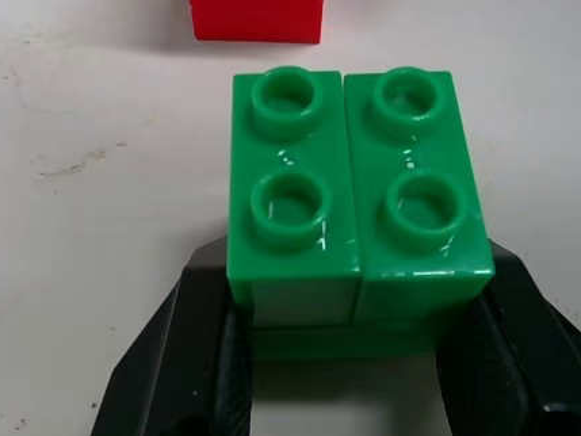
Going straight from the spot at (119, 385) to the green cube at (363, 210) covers 1.5 in.
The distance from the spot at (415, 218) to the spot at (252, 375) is 1.5 in.
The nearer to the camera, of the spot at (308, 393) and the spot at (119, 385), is the spot at (119, 385).
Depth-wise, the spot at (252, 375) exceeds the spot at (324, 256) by 0.8 in.
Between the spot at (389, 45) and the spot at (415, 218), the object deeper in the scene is the spot at (389, 45).
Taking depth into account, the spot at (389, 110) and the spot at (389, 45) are 2.7 in apart.
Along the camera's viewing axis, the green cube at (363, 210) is 2.8 in out.
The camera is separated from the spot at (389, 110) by 3.0 in.
